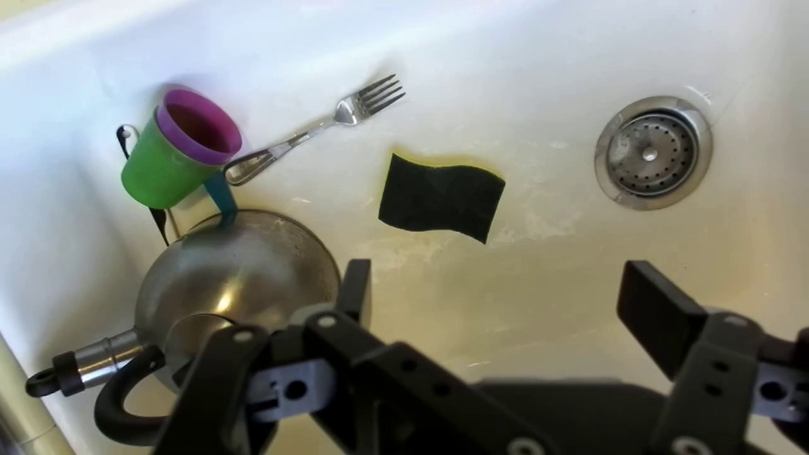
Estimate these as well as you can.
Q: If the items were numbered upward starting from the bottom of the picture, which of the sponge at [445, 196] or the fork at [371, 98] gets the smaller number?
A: The sponge.
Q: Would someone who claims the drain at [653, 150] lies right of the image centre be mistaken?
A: No.
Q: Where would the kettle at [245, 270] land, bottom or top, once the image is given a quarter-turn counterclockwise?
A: Bottom.
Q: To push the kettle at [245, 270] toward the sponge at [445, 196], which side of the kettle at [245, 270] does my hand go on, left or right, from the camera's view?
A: Left.
